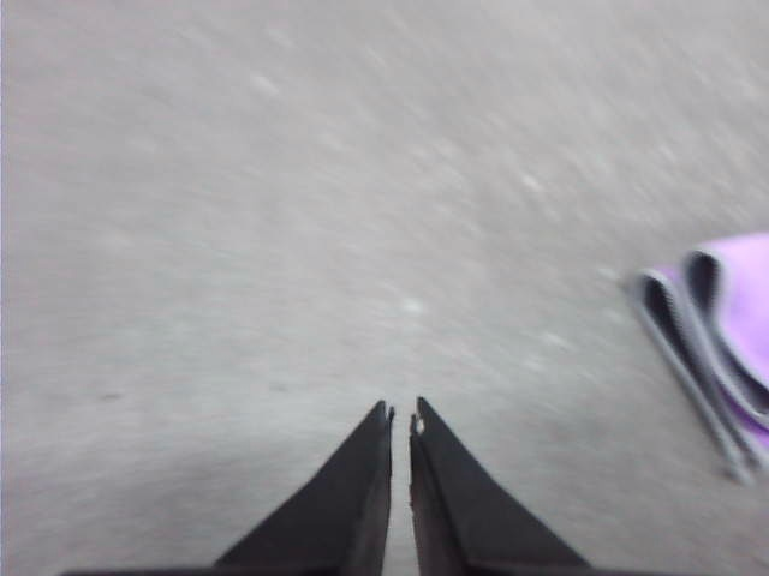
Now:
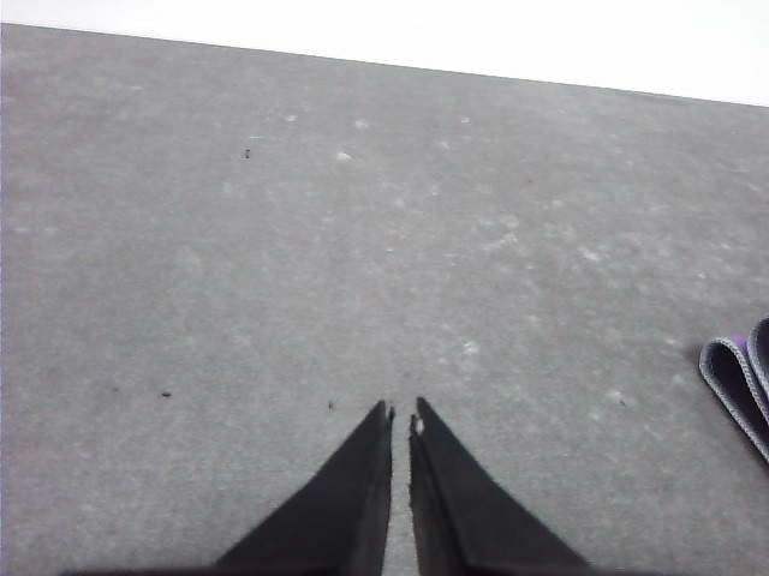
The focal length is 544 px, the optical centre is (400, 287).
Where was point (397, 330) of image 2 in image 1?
[338, 296]
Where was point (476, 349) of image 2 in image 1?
[418, 307]
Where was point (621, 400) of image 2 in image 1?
[560, 344]
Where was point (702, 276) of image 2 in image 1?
[641, 192]
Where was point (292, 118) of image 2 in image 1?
[203, 39]
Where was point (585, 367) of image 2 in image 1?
[525, 312]
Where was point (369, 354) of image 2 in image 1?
[312, 327]
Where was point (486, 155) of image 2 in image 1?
[421, 66]
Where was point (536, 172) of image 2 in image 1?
[476, 82]
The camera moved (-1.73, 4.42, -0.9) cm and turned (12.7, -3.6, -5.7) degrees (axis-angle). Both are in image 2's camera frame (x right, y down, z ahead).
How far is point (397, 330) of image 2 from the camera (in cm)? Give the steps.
Match in image 1: (338, 296)
Lens distortion: small
Corrected for the turn = (338, 296) rotated by (-12.7, 3.6, 5.7) degrees = (365, 414)
Disparity in y = 414 − 330 = 84 px
Pixels from centre = 414 − 287 = 127 px
Depth = (focal length × move down − pixels from centre × move ahead) ÷ disparity = (544 × 4.42 − 127 × (-0.9)) ÷ 84 = (2404.48 − (-114.3)) ÷ 84 = 2518.78 ÷ 84 = 30.0 cm
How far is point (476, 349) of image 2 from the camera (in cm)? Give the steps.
Match in image 1: (418, 307)
Lens distortion: small
Corrected for the turn = (418, 307) rotated by (-12.7, 3.6, 5.7) degrees = (445, 434)
Disparity in y = 434 − 349 = 85 px
Pixels from centre = 434 − 287 = 147 px
Depth = (focal length × move down − pixels from centre × move ahead) ÷ disparity = (544 × 4.42 − 147 × (-0.9)) ÷ 85 = (2404.48 − (-132.3)) ÷ 85 = 2536.78 ÷ 85 = 29.8 cm
